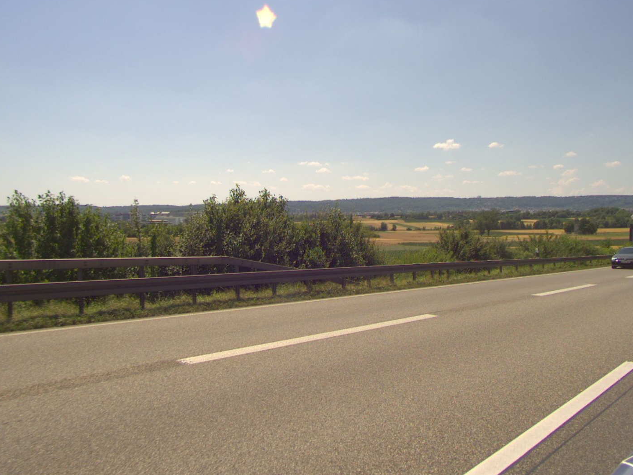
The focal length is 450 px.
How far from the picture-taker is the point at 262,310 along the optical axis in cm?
986

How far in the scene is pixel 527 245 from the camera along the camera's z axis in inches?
1563

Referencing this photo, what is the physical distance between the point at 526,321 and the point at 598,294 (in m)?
6.66

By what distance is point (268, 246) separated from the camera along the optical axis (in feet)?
50.2

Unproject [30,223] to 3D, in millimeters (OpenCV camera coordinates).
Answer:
(-7868, -373, 11669)

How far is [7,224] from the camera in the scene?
36.8 feet

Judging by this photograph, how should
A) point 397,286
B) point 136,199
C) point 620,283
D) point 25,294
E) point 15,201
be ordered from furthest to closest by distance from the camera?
point 620,283 → point 397,286 → point 136,199 → point 15,201 → point 25,294

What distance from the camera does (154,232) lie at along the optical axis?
1306cm

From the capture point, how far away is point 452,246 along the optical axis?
1131 inches

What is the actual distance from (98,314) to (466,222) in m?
26.2

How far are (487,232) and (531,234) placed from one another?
1148 centimetres

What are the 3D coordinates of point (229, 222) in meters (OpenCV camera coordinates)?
(-3.13, -0.53, 15.71)

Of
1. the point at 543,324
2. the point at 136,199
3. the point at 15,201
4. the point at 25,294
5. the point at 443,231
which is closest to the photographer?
the point at 25,294

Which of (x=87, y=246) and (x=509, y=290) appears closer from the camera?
(x=87, y=246)

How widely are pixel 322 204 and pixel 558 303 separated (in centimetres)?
964

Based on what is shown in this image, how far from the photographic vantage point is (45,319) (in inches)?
305

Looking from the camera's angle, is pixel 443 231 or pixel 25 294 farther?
pixel 443 231

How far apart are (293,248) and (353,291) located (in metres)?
4.36

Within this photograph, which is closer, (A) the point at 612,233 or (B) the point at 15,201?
(B) the point at 15,201

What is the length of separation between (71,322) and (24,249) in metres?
5.02

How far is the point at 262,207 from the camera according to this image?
17671 millimetres

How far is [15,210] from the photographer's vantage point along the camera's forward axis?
38.3ft

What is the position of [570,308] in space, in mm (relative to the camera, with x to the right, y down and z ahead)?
(5945, 1602, 11112)
